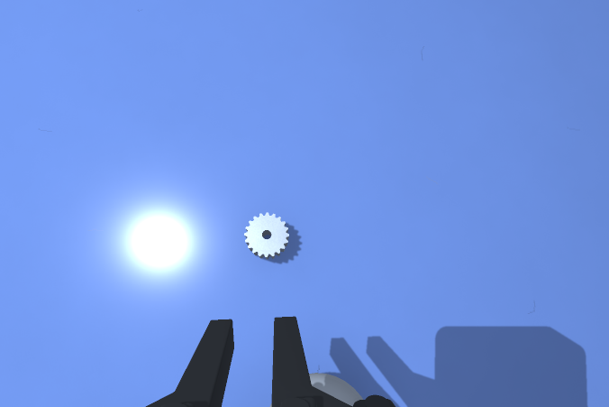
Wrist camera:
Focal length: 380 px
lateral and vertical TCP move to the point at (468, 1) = 15 cm to the right, then 16 cm up
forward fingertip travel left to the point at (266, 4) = 19 cm
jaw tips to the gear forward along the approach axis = 11 cm
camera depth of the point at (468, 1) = 28 cm
